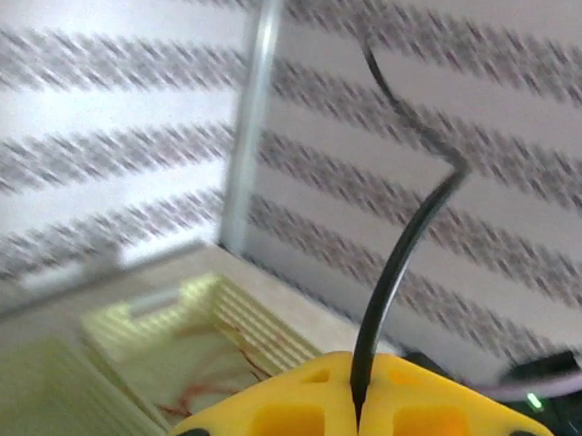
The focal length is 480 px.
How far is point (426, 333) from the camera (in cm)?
82.3
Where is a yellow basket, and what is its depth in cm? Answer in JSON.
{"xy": [144, 341], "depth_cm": 63.8}
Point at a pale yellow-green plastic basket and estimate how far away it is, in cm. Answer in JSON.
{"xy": [43, 407], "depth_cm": 52.5}
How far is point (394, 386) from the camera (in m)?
0.078
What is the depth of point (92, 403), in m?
0.500
